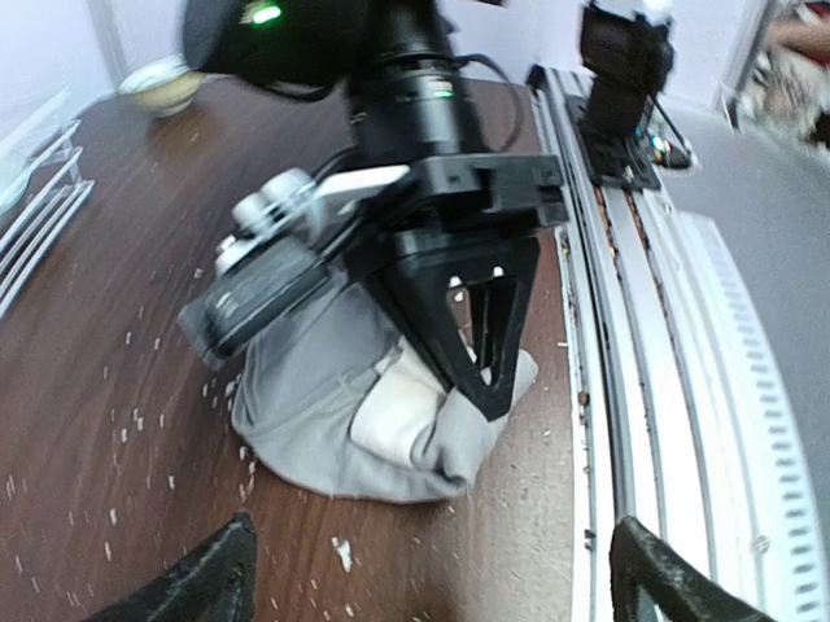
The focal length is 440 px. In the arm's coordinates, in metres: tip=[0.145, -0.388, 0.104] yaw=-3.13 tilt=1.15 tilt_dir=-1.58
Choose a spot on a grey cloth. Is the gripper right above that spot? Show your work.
Grey cloth: at (309, 375)
Spot straight below the gripper: (425, 587)
Offset right in the image: about -0.059 m
Offset up in the image: about 0.096 m
Image right, in the arm's axes = (cos(yaw), sin(yaw)) = (cos(-3.13), sin(-3.13)) = (-1.000, -0.012)
Image up, in the arm's axes = (-sin(yaw), cos(yaw)) = (0.012, -1.000)
Move = offset right * image right + offset up * image up = -0.059 * (-1.000, -0.012) + 0.096 * (0.012, -1.000) = (0.060, -0.095) m
New position = tip + move = (0.145, -0.388) + (0.060, -0.095) = (0.205, -0.483) m
Distance to move = sqrt(0.060^2 + (-0.095)^2) = 0.112 m
Lined up (within 0.02 m)? 0.112 >= 0.02, so no
